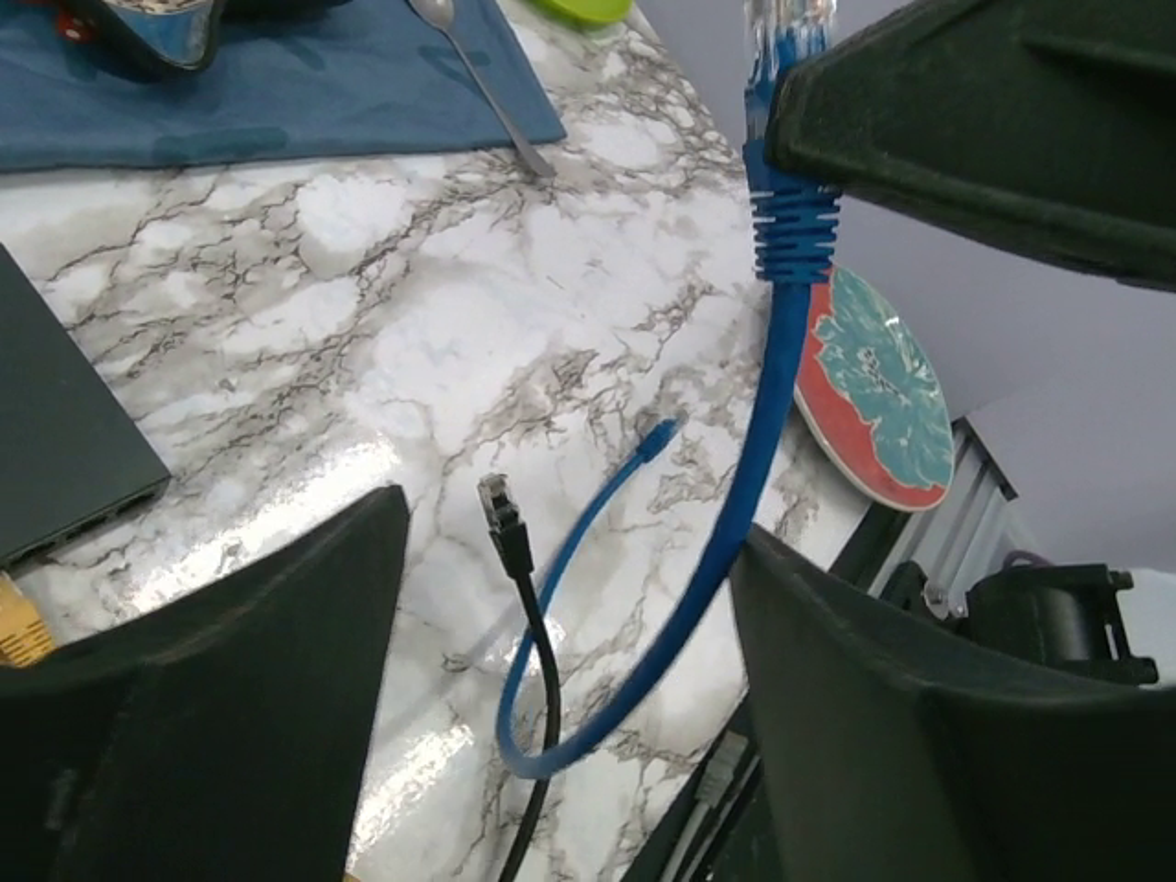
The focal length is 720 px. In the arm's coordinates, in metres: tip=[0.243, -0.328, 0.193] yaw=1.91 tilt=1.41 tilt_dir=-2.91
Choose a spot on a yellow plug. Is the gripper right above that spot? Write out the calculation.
Yellow plug: at (26, 642)
Spot straight below the gripper: (318, 680)
Offset right in the image ~ -0.093 m
Offset up in the image ~ -0.001 m
Image right, in the arm's axes = (cos(yaw), sin(yaw)) = (cos(1.91), sin(1.91)) = (-0.333, 0.943)
Image up, in the arm's axes = (-sin(yaw), cos(yaw)) = (-0.943, -0.333)
Move = offset right * image right + offset up * image up = -0.093 * (-0.333, 0.943) + (-0.001) * (-0.943, -0.333) = (0.032, -0.087) m
New position = tip + move = (0.243, -0.328) + (0.032, -0.087) = (0.275, -0.415) m
Distance to move = sqrt(0.032**2 + (-0.087)**2) = 0.093 m
Lined up (within 0.02 m)? 0.093 >= 0.02, so no
